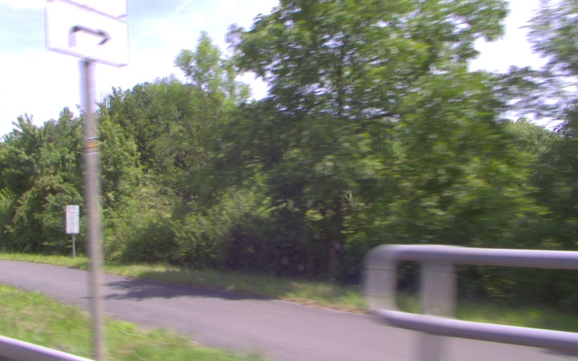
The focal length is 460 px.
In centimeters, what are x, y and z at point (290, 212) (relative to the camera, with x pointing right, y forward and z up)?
(2, 906, -62)

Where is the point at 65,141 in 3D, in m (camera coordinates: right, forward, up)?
(-10.80, 21.84, 1.82)

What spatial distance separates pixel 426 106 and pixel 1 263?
1499cm

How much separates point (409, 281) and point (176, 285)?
173 inches

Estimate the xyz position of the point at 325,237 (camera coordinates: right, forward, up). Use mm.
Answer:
(790, 9993, -1207)

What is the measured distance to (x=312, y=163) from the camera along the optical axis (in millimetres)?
7986

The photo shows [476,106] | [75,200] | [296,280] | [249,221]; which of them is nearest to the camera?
[476,106]

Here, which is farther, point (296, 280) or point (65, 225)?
point (65, 225)

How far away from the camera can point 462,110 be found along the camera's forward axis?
6806 millimetres

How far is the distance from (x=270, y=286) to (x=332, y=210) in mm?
2166

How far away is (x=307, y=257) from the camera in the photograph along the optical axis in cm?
973

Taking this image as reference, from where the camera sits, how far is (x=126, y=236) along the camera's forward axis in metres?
15.1

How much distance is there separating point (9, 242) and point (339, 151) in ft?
65.5

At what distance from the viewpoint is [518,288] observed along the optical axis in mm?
6752

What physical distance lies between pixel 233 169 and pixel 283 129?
5.34ft

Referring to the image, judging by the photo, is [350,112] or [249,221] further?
[249,221]

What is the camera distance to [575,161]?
5.71 meters

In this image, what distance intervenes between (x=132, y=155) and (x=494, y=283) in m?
15.4

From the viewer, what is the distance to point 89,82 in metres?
3.14

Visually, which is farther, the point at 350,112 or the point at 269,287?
the point at 350,112

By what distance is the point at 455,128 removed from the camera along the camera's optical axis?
22.3ft

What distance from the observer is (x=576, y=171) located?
6.19 metres

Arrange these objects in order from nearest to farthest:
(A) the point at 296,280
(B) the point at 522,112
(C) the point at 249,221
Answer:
(B) the point at 522,112, (A) the point at 296,280, (C) the point at 249,221
